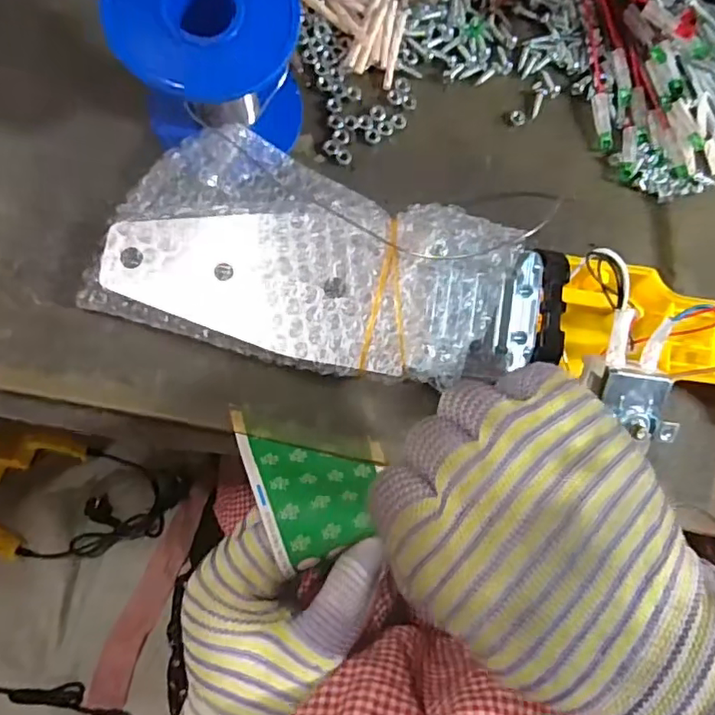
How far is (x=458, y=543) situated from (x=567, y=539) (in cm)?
3.0

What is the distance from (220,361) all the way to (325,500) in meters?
0.07

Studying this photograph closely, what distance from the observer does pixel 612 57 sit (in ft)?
0.93

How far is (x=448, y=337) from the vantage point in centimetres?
23.8

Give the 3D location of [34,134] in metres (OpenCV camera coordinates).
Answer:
(-0.137, -0.095, 0.259)

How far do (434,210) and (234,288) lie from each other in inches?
3.55

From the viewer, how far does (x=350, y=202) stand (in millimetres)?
253

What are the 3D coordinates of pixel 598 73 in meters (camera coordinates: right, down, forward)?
(0.119, -0.138, 0.285)

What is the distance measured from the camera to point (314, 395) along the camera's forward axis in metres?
0.26

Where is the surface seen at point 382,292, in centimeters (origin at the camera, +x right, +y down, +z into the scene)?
(1.1, -2.7, 24.1)

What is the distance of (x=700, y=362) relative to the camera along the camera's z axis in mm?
257

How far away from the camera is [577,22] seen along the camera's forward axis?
286mm

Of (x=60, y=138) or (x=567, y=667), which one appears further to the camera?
(x=60, y=138)

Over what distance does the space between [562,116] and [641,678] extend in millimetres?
247

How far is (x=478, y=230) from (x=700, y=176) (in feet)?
0.45

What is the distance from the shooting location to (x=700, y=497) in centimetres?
26.6

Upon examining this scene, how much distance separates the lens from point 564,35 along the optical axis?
28.5 centimetres

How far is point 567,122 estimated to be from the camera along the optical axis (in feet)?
0.94

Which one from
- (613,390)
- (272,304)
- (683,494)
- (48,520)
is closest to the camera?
(613,390)

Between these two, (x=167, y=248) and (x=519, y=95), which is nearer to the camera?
(x=167, y=248)

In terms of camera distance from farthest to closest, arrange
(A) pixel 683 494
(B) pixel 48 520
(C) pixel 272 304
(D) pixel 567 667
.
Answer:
1. (B) pixel 48 520
2. (A) pixel 683 494
3. (C) pixel 272 304
4. (D) pixel 567 667

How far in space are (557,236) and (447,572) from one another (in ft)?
0.60

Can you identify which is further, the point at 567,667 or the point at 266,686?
the point at 266,686
